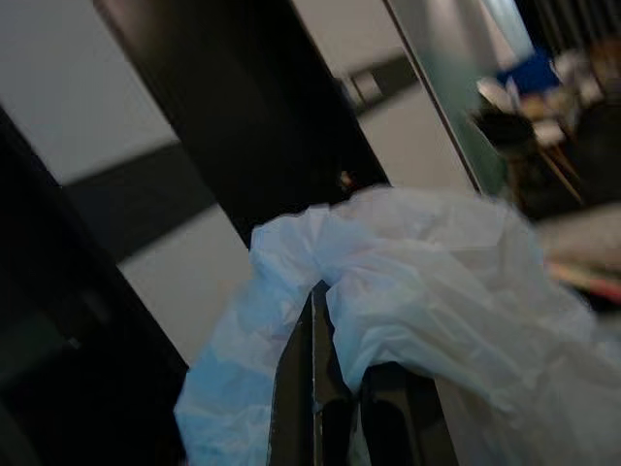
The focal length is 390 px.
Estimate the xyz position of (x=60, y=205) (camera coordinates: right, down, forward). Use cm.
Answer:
(-55.2, -5.1, 86.4)

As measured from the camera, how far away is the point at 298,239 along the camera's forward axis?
0.396ft

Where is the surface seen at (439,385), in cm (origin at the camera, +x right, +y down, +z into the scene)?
(2.4, 2.9, 7.3)

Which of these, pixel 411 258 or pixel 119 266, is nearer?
pixel 411 258

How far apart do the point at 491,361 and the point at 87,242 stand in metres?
0.977

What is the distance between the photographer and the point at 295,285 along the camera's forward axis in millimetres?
114

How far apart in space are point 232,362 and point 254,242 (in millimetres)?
39

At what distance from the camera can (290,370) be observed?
74 millimetres

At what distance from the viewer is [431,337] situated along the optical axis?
72 millimetres

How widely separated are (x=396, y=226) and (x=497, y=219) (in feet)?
0.096

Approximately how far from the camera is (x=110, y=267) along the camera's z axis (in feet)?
2.990

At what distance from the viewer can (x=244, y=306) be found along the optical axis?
0.405 ft

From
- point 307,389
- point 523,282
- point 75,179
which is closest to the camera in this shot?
point 307,389

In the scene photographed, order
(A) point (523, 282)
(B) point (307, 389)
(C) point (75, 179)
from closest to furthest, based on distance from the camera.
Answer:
(B) point (307, 389) → (A) point (523, 282) → (C) point (75, 179)

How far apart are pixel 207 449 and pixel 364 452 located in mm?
58

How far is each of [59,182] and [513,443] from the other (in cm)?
99.2

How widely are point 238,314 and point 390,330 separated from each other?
0.065 m

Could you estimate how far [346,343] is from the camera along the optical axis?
72 millimetres

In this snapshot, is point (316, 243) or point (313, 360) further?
point (316, 243)

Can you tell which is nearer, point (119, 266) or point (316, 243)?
point (316, 243)

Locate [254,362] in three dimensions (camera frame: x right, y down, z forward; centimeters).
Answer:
(-1.6, 3.8, 11.0)

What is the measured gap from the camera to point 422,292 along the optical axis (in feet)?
0.249

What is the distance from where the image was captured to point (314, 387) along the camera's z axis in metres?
0.070
